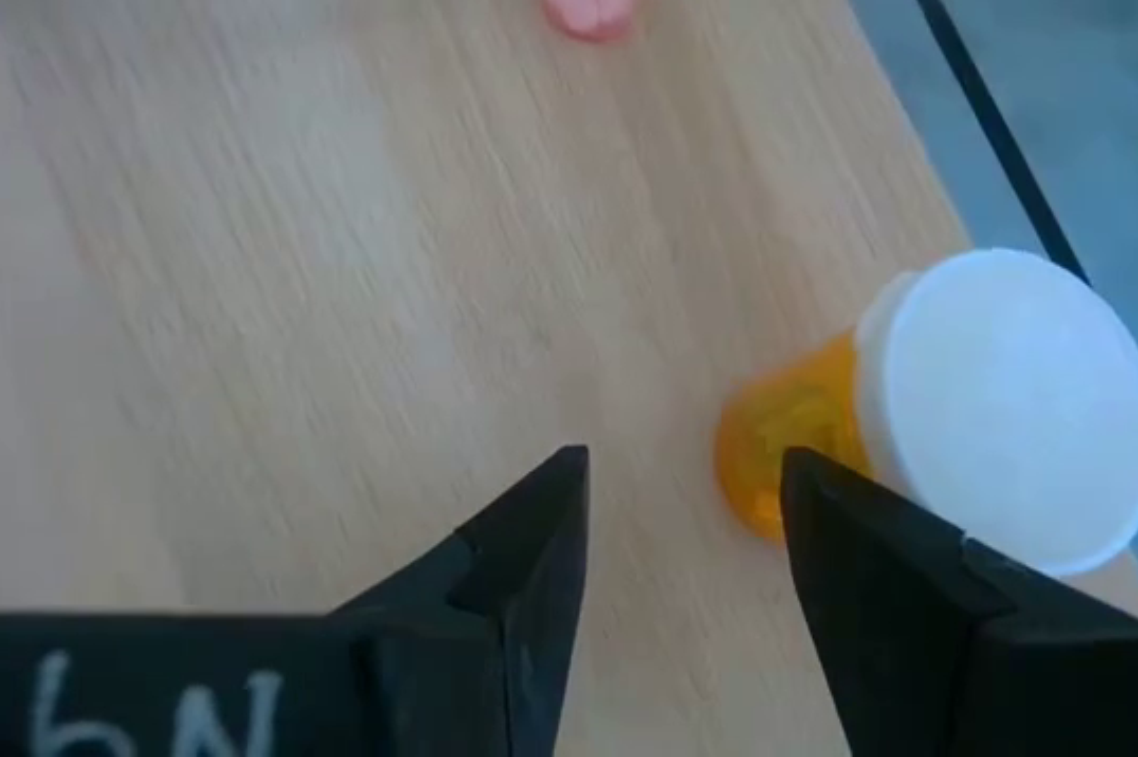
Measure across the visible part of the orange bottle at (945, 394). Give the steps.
Actual span ≈ 3.4 cm
Edge pixels: (932, 510), (963, 252)
Span in the image = sqrt((963 - 932)^2 + (510 - 252)^2) = 260 px
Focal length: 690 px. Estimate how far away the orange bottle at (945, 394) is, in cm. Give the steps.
Depth = focal length * actual span / span in the image = 690 * 3.4 / 260 = 9.0 cm
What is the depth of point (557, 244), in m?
0.149
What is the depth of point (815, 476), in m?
0.096
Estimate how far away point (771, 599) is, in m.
0.140
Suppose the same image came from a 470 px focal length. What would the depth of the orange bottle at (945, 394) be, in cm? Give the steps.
Depth = focal length * actual span / span in the image = 470 * 3.4 / 260 = 6.1 cm
